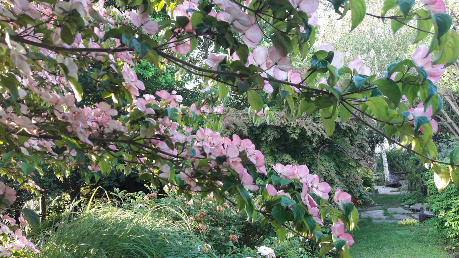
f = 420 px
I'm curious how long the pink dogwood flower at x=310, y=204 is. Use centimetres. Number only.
9.8
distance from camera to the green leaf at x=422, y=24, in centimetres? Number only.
87.8
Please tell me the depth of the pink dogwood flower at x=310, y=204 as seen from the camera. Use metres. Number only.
0.914
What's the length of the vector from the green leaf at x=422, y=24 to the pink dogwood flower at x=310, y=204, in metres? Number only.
0.444
